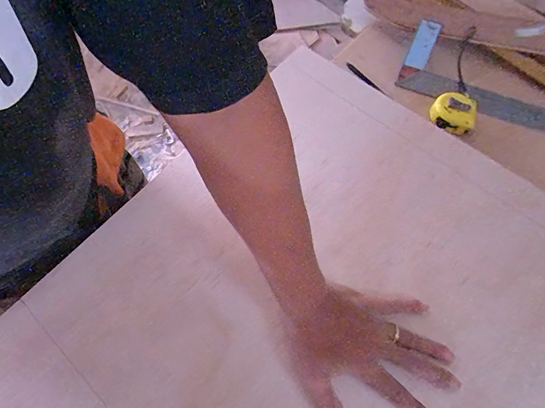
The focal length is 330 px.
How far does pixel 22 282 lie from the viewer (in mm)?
383

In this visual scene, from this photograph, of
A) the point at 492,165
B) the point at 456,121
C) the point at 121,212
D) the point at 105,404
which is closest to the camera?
the point at 105,404

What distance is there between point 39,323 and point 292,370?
0.307 metres

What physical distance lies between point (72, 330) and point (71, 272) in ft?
0.234

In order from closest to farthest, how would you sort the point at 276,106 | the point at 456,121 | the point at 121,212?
the point at 276,106
the point at 121,212
the point at 456,121

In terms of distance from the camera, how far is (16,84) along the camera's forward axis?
0.178 meters

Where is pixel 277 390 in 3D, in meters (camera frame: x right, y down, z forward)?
(0.004, 0.216, 0.386)

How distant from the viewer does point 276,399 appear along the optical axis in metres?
0.384

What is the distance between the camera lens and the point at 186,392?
38.1 centimetres

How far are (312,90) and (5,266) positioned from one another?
49.6 cm

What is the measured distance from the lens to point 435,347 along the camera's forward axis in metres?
0.401

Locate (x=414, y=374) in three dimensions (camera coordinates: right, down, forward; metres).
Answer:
(0.158, 0.192, 0.392)

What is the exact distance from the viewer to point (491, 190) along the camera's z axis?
0.494 meters

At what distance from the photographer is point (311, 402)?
14.93 inches

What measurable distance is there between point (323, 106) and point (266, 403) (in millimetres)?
435

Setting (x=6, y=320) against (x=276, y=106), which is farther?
(x=6, y=320)

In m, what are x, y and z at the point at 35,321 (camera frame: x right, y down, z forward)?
(-0.286, 0.142, 0.377)

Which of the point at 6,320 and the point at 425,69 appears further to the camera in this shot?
the point at 425,69

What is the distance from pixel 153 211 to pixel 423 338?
365 millimetres

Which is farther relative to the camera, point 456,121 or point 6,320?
point 456,121

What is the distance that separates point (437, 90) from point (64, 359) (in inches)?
27.48

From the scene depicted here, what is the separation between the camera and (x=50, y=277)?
39.6cm

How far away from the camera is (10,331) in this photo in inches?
14.59
